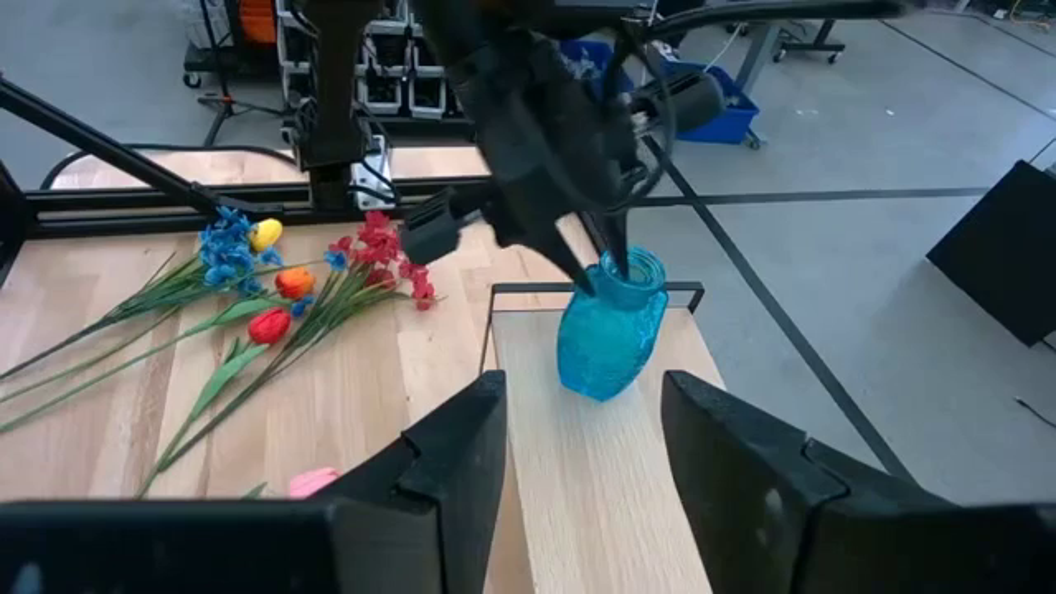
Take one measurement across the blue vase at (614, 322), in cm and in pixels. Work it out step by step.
Actual size ≈ 6.6 cm
Edge pixels: (568, 304), (655, 339)
Size in pixels = √((655 − 568)² + (339 − 304)²) = 94 px
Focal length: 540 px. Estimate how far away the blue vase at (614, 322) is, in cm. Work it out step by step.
Distance = focal length × actual size / size in pixels = 540 × 6.6 / 94 = 37.9 cm
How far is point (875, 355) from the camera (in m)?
1.931
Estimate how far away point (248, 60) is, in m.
2.371
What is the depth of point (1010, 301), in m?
2.081
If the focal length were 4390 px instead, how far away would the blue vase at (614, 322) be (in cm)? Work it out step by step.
Distance = focal length × actual size / size in pixels = 4390 × 6.6 / 94 = 308.2 cm
